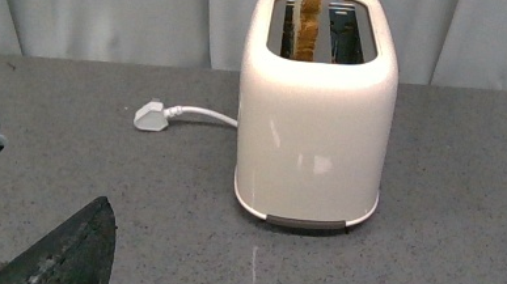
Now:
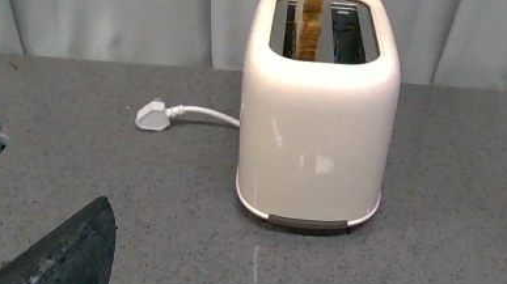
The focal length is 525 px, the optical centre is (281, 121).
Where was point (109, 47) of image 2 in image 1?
[107, 48]
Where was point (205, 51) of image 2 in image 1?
[203, 52]
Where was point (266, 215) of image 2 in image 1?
[264, 215]
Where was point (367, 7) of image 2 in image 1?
[365, 7]
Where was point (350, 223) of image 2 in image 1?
[348, 223]
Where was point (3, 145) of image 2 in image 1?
[1, 146]
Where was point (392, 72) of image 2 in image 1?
[390, 72]
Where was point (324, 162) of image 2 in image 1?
[322, 163]
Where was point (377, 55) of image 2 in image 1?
[375, 55]
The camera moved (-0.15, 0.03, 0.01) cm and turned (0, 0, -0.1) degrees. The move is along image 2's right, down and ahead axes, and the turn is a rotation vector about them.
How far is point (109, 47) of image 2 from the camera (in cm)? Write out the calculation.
Match in image 1: (107, 48)
Lens distortion: small
Corrected for the turn = (107, 48) rotated by (0, 0, 0.1) degrees = (107, 48)
Disparity in x = 107 - 109 = -2 px, too small to triangulate
Depth ~ 73.6 cm
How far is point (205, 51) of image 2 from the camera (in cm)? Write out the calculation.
Match in image 1: (203, 52)
Lens distortion: small
Corrected for the turn = (203, 52) rotated by (0, 0, 0.1) degrees = (203, 52)
Disparity in x = 203 - 205 = -2 px, too small to triangulate
Depth ~ 72.8 cm
